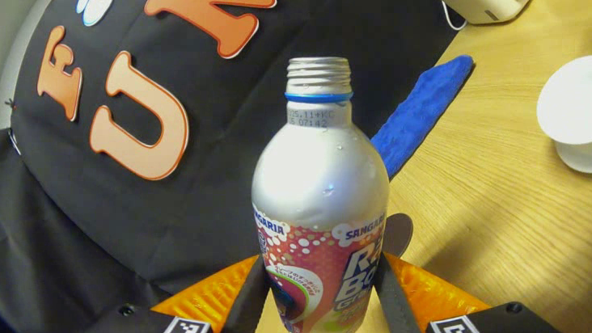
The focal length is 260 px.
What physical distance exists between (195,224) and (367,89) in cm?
54.4

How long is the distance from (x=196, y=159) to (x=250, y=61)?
0.882 feet

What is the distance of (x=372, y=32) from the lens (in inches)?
18.05

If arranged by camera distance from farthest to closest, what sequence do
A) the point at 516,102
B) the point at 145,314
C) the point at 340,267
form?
the point at 516,102 → the point at 340,267 → the point at 145,314

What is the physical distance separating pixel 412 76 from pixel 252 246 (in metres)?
0.604

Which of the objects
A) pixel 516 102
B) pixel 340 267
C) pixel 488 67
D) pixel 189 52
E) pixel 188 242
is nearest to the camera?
pixel 340 267

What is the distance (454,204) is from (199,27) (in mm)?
566

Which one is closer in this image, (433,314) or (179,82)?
(433,314)

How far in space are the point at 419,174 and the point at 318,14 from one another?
0.406m

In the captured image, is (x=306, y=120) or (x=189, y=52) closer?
(x=306, y=120)

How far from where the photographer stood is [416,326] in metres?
0.068

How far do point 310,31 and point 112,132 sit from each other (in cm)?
53.7

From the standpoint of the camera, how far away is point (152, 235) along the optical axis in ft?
2.006

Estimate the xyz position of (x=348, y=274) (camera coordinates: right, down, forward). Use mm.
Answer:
(22, 54, 102)

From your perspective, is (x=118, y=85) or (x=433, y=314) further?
(x=118, y=85)

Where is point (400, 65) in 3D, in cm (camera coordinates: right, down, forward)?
(22.3, -24.6, 48.5)

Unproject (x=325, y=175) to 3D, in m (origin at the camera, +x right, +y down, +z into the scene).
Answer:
(0.010, 0.004, 0.087)

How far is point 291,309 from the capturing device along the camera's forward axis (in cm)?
11.9

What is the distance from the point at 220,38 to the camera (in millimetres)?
450

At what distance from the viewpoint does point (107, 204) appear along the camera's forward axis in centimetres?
58.6

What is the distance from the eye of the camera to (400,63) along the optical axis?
0.483 meters

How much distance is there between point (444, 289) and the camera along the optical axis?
90 millimetres

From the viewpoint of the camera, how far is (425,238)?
0.771 feet
